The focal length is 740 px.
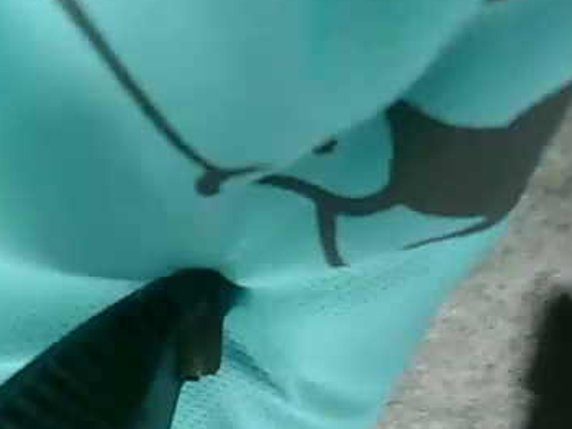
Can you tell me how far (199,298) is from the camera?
0.390 feet

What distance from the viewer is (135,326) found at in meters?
0.110

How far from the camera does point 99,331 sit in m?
0.108

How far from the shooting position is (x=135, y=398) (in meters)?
0.098

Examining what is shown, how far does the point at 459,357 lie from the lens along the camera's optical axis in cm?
15.1

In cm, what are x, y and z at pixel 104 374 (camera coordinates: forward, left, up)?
(10.1, 2.5, -2.2)

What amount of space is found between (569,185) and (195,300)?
6.0cm

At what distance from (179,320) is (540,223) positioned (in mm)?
58

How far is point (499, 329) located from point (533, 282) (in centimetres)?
1.6

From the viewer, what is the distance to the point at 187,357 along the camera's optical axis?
120 mm

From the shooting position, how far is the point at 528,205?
112 mm

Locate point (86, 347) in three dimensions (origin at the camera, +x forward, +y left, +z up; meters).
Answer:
(0.104, 0.028, -0.019)

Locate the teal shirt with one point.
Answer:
(131,13)

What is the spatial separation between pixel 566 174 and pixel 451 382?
6.6cm

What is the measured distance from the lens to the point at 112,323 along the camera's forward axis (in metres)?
0.110
